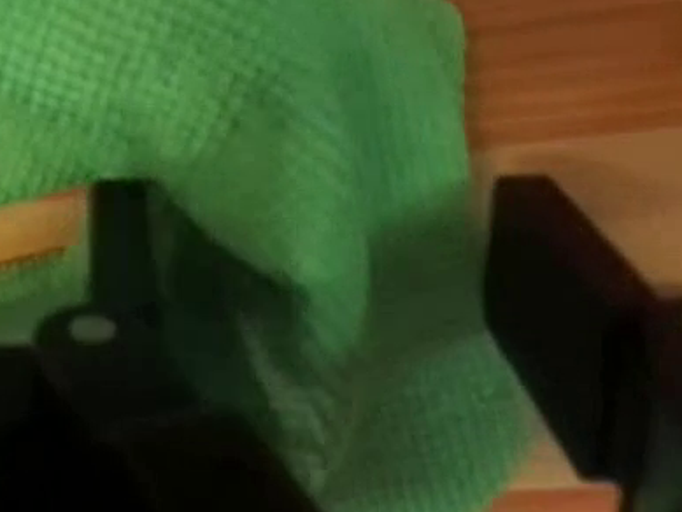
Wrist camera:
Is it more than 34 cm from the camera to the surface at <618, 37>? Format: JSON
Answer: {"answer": false}
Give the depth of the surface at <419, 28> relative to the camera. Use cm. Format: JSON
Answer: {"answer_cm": 17.4}
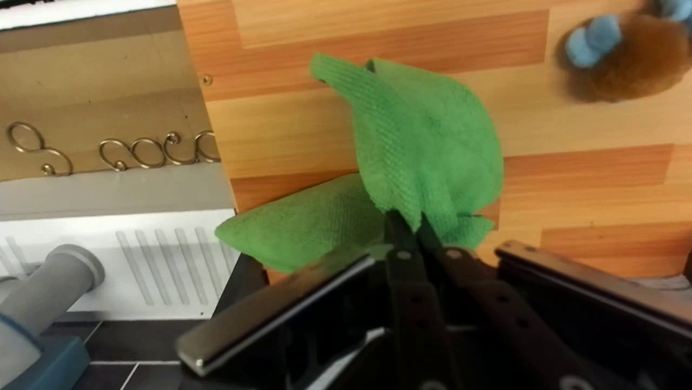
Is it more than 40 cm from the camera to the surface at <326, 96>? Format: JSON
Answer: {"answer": false}
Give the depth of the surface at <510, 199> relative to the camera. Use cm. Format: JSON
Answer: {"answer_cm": 28.6}
